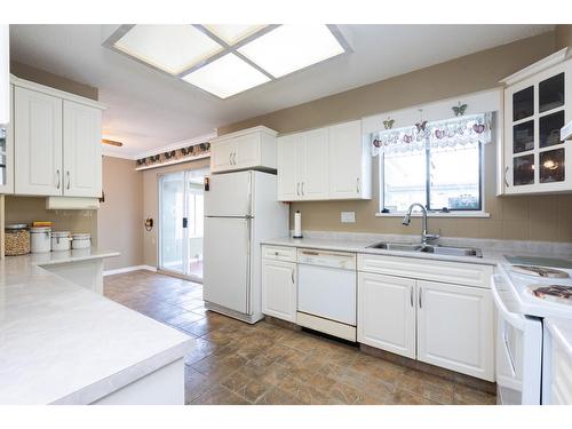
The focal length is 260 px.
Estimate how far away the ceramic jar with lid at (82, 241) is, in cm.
241.0
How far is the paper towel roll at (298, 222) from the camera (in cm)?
309.6
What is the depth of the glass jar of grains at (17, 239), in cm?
204.1
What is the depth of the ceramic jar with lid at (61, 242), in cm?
227.5
